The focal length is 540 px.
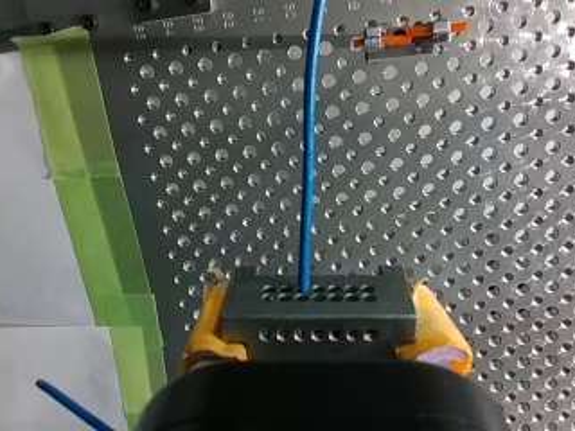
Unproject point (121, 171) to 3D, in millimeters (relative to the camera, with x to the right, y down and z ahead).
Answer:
(-118, -31, 392)

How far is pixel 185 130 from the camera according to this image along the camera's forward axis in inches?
14.96

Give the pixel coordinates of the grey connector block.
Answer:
(318,311)

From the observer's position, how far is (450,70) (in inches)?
13.59

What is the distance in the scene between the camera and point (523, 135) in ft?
1.151

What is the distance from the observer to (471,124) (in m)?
0.353

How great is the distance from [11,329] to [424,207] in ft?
1.119

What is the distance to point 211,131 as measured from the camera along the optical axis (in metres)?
0.376

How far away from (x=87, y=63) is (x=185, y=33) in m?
0.072

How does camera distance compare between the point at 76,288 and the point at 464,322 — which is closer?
the point at 464,322

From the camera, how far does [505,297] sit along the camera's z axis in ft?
1.262

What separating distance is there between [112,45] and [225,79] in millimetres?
77

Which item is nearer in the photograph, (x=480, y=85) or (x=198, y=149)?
(x=480, y=85)

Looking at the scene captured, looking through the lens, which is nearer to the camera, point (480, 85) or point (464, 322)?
point (480, 85)

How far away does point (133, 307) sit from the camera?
1.391ft

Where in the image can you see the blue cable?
[311,135]

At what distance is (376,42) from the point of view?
19.5 cm

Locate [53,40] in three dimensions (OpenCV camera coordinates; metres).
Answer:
(-0.155, -0.116, 0.370)

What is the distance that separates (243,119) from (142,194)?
0.093m
